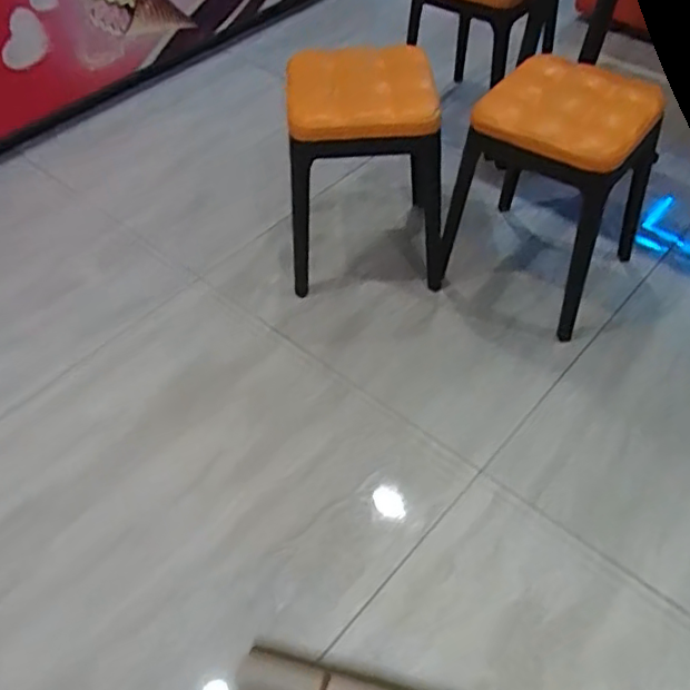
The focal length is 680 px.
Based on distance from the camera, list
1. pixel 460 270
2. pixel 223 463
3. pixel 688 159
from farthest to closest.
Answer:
pixel 688 159
pixel 460 270
pixel 223 463

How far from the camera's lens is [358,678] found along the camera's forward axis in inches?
37.75

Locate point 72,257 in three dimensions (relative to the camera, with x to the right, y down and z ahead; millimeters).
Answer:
(-667, -214, 1661)

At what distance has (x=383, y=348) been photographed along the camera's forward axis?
1432 millimetres

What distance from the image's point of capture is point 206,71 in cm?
211.3

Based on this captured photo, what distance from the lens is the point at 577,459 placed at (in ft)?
4.025

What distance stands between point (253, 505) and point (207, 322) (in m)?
0.495

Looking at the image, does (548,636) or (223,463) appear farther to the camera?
(223,463)

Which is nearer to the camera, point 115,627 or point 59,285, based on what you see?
point 115,627

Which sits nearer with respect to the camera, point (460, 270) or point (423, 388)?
point (423, 388)

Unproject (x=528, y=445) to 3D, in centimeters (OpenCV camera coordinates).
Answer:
(33.7, 18.6, 124.9)

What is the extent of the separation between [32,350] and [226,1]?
52.09 inches

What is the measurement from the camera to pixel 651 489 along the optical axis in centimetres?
118.4

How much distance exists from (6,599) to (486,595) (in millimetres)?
783

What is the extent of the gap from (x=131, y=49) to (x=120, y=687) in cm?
178.6

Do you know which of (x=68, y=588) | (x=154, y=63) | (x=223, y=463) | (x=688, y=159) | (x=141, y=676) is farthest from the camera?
(x=154, y=63)

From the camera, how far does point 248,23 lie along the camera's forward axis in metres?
2.250

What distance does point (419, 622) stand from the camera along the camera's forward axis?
3.445 feet

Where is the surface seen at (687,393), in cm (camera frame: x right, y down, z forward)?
(66.2, 9.4, 131.2)

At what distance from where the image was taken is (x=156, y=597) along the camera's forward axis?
1101mm

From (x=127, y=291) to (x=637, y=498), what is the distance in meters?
1.169

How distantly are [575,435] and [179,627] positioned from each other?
0.766m

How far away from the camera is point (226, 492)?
1201 mm
